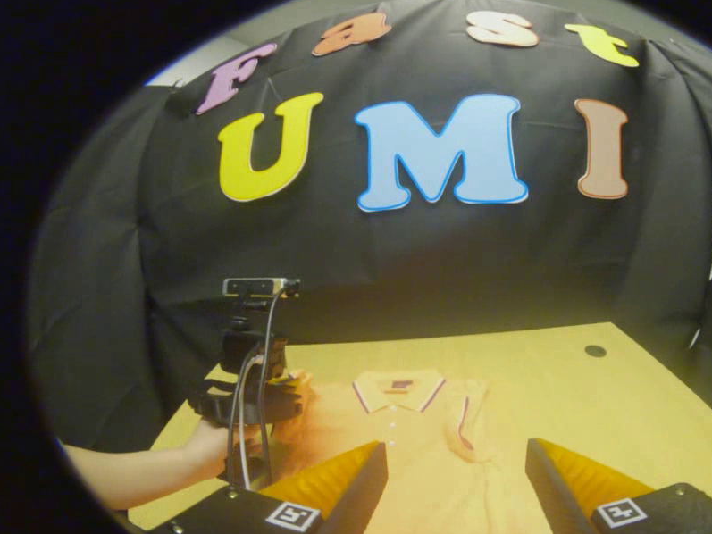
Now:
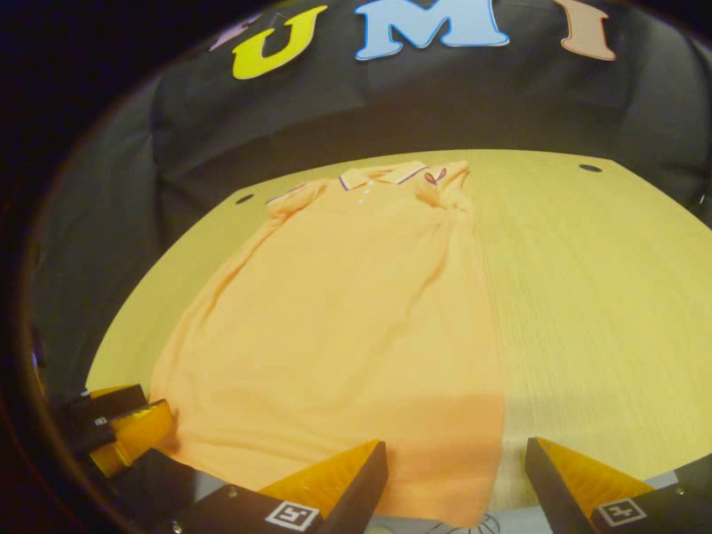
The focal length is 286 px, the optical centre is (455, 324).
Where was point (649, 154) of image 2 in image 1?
[649, 311]
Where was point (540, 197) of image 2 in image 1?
[561, 428]
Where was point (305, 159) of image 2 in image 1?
[307, 332]
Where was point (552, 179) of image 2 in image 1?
[567, 388]
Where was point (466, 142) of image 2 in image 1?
[475, 326]
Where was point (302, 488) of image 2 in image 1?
on the gripper
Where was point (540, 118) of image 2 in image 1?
[548, 294]
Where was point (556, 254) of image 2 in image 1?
hidden
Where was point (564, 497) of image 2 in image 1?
on the gripper
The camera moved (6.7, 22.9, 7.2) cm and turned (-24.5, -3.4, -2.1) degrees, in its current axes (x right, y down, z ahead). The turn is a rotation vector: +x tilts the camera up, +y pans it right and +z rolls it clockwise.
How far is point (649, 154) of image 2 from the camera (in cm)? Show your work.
Same point in image 1: (649, 311)
Lens distortion: too large to triangulate
Depth ≈ 48.9 cm
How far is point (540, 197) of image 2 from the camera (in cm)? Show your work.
Same point in image 1: (561, 428)
Lens distortion: too large to triangulate
Depth ≈ 37.9 cm
